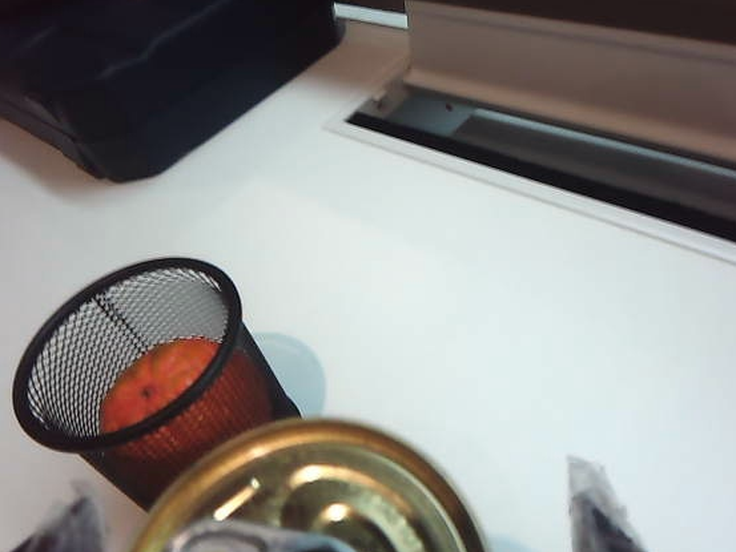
The z-distance from the camera to the surface at <399, 128> is 47.4 cm.
By my estimate, the surface at <545, 28> is 42.2 cm from the camera.
The estimated distance from the surface at <399, 128> to the surface at <505, 108> is 8.3 cm.
The surface at <85, 81> lies at a distance from the surface at <545, 28> of about 33.3 cm.
The camera's distance to the surface at <615, 420> comes out to 27.4 cm.
From where the picture was taken, the surface at <85, 81> is about 45.0 cm away.
